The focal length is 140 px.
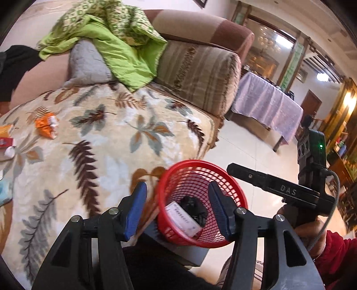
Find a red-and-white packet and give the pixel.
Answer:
(7,142)

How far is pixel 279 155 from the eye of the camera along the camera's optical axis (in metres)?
1.608

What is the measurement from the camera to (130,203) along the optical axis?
8.5 centimetres

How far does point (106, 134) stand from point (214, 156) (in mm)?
947

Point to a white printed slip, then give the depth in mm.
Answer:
(183, 219), 316 mm

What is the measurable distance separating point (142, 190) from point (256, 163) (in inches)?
55.31

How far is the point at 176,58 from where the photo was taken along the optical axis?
0.624m

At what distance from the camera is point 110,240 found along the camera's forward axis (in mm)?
51

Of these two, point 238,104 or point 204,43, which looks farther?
point 238,104

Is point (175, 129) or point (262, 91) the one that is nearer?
point (175, 129)

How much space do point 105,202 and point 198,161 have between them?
0.753 ft

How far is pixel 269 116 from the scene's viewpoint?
4.907ft

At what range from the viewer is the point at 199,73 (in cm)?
57.7

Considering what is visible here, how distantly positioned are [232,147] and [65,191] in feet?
4.457

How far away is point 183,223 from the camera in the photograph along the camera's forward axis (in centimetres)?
30.5

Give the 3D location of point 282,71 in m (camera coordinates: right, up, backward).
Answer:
(2.404, 1.774, -2.087)

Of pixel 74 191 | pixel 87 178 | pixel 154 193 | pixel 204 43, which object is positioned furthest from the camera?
pixel 204 43

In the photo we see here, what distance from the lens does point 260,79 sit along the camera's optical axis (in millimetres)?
1338

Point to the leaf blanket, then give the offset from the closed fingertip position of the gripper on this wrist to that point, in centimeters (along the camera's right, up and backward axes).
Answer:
(100, 138), offset (-18.7, 5.9, -16.5)

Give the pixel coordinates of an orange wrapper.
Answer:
[46, 127]

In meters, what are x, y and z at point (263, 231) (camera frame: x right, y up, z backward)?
(0.052, -0.050, -0.060)
